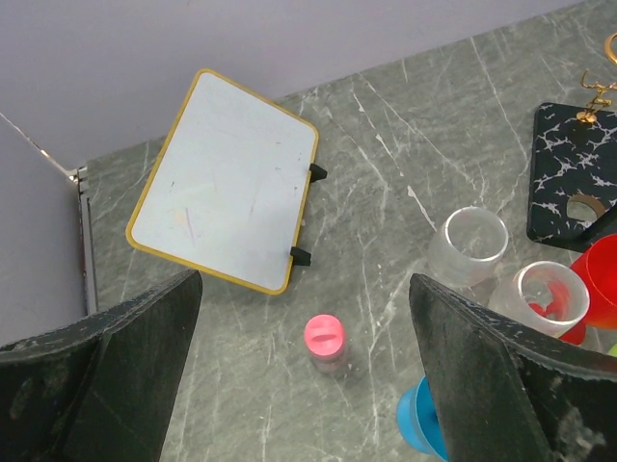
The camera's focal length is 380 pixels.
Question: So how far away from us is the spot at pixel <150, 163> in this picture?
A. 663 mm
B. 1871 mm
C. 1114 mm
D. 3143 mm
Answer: A.

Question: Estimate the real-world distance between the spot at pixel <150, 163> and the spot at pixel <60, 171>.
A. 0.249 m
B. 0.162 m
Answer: B.

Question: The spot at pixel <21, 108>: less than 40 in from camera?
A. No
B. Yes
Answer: B.

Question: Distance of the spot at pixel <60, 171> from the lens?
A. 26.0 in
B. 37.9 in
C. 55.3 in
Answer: A.

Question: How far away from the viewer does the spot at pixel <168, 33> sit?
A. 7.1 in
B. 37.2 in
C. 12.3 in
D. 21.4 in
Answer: D.

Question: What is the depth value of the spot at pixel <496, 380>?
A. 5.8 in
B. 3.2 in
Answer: B.

